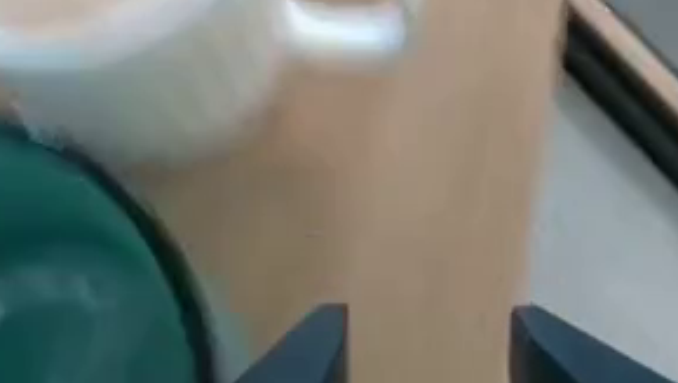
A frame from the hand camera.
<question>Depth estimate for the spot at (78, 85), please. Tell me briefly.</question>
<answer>From the lens, the spot at (78, 85) is about 16 cm away.</answer>
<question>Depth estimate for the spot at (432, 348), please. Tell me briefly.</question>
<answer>From the lens, the spot at (432, 348) is about 22 cm away.</answer>
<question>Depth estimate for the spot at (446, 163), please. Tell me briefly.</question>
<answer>From the lens, the spot at (446, 163) is about 23 cm away.</answer>
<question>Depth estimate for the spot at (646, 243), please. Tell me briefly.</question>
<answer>From the lens, the spot at (646, 243) is about 37 cm away.</answer>
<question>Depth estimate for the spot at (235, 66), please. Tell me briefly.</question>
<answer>From the lens, the spot at (235, 66) is about 19 cm away.</answer>
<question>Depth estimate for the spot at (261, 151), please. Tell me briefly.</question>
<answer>From the lens, the spot at (261, 151) is about 23 cm away.</answer>
